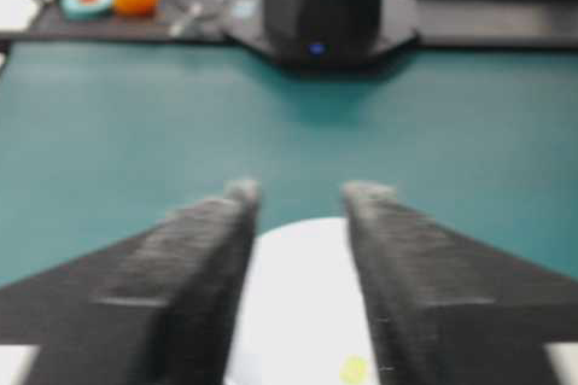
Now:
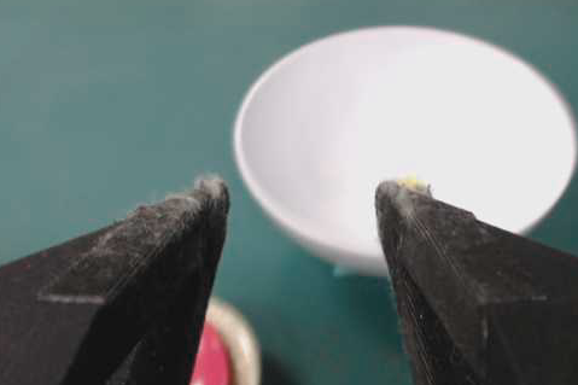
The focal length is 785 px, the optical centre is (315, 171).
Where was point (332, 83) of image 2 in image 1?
[293, 267]
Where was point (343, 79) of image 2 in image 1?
[302, 263]
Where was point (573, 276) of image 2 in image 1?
on the gripper
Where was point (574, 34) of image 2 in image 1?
[506, 217]
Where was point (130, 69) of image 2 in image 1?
[113, 241]
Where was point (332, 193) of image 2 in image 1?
[291, 367]
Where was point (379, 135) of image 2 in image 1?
[333, 313]
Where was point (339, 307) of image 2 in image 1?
out of view
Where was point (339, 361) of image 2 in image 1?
out of view
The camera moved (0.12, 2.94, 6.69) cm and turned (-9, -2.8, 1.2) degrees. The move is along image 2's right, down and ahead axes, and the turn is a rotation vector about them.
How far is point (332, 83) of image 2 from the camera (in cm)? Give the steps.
In image 1: (293, 267)
Lens distortion: small
Without the rotation = (293, 267) rotated by (9, 2.8, -1.2) degrees = (332, 143)
Disparity in y = 143 - 83 = 60 px
Pixels from centre = 143 - 171 = -28 px
Depth = (focal length * move down - pixels from centre * move ahead) / disparity = (785 * 2.94 - (-28) * 6.69) / 60 = (2307.9 - (-187.32)) / 60 = 2495.22 / 60 = 41.6 cm
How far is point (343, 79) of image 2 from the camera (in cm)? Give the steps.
In image 1: (302, 263)
Lens distortion: small
Without the rotation = (302, 263) rotated by (9, 2.8, -1.2) degrees = (341, 139)
Disparity in y = 139 - 79 = 60 px
Pixels from centre = 139 - 171 = -32 px
Depth = (focal length * move down - pixels from centre * move ahead) / disparity = (785 * 2.94 - (-32) * 6.69) / 60 = (2307.9 - (-214.08)) / 60 = 2521.98 / 60 = 42.0 cm
